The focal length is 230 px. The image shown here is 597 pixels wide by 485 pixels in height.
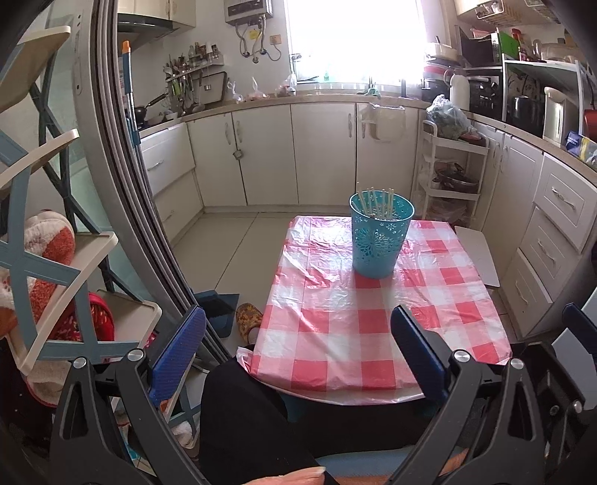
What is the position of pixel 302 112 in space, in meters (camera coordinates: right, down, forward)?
(0.034, -0.742, 1.165)

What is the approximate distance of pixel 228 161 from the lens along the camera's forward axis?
1.409 meters

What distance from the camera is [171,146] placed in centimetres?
115.9

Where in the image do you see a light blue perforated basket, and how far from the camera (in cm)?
(380, 237), 41.2 cm

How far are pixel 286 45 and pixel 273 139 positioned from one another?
907mm

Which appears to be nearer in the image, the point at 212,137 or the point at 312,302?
the point at 312,302

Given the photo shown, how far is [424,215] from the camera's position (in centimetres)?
114.9

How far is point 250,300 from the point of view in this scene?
1.019 m

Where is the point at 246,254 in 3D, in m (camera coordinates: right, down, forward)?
(-0.284, 0.067, 1.286)

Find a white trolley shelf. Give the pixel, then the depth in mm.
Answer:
[453, 194], 1016 mm

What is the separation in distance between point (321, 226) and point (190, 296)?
0.412 meters

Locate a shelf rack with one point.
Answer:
[45,261]

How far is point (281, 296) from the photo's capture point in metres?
0.466

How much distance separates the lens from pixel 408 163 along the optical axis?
1.214 metres

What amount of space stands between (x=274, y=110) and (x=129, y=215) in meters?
1.112

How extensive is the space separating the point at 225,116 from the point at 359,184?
941 mm

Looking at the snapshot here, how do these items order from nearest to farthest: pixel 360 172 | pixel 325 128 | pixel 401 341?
pixel 401 341
pixel 325 128
pixel 360 172

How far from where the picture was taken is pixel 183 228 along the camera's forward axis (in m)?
1.455

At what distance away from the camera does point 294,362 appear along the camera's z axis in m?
0.339

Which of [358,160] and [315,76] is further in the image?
[315,76]
